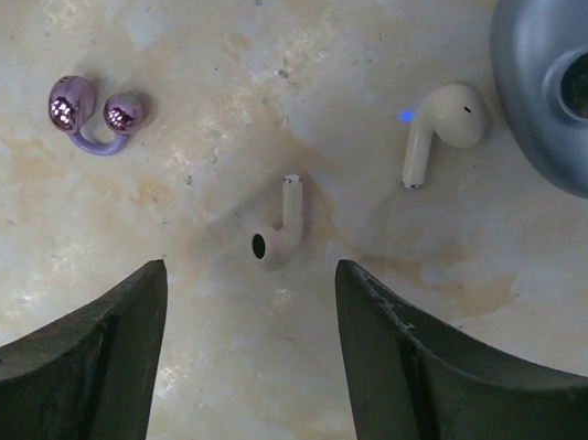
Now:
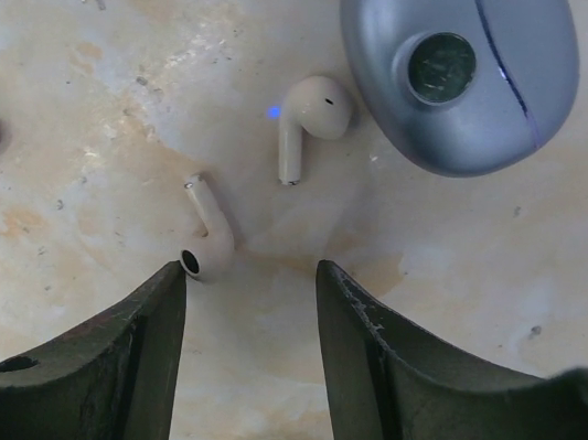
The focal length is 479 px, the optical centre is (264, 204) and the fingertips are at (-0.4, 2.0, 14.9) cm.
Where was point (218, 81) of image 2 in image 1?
[356, 80]
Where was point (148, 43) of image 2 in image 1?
[295, 39]
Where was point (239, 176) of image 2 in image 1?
[362, 175]
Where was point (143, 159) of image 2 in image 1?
[272, 147]
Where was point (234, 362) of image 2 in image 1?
[324, 355]
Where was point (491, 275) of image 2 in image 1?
out of view
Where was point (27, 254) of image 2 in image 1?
[151, 222]
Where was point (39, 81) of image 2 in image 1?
[190, 64]
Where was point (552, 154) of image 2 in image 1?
out of view
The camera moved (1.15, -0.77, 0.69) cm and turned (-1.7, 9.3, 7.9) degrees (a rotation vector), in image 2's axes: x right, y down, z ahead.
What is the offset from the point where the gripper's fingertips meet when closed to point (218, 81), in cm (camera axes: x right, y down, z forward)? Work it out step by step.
Match in image 1: (356, 80)
Lens distortion: small
Corrected for the turn = (356, 80) rotated by (1.7, -9.3, -7.9) degrees = (259, 61)
Shift in x = 259 - 218 = 41 px
Pixels from centre = 259 - 264 = -5 px
Depth = (focal length * move right - pixels from centre * move ahead) / shift = (479 * 1.15 - (-5) * 0.69) / 41 = (550.85 - (-3.45)) / 41 = 554.3 / 41 = 13.5 cm
Right of the camera = (x - centre x) * depth / focal length = (218 - 264) * 13.5 / 479 = -1.3 cm
Down from the camera = (y - centre y) * depth / focal length = (81 - 204) * 13.5 / 479 = -3.5 cm
From the fingertips = (right, down, depth) - fingertips = (-1.3, -3.5, 13.5) - (-0.4, 2.0, 14.9) = (-0.9, -5.5, -1.4) cm
Between the fingers? no
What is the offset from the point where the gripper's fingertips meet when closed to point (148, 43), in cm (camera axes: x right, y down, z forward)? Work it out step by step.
Match in image 1: (295, 39)
Lens distortion: small
Corrected for the turn = (295, 39) rotated by (1.7, -9.3, -7.9) degrees = (193, 24)
Shift in x = 193 - 148 = 45 px
Pixels from centre = 193 - 264 = -71 px
Depth = (focal length * move right - pixels from centre * move ahead) / shift = (479 * 1.15 - (-71) * 0.69) / 45 = (550.85 - (-48.99)) / 45 = 599.84 / 45 = 13.3 cm
Right of the camera = (x - centre x) * depth / focal length = (148 - 264) * 13.3 / 479 = -3.2 cm
Down from the camera = (y - centre y) * depth / focal length = (43 - 204) * 13.3 / 479 = -4.5 cm
From the fingertips = (right, down, depth) - fingertips = (-3.2, -4.5, 13.3) - (-0.4, 2.0, 14.9) = (-2.8, -6.5, -1.6) cm
Between the fingers? no
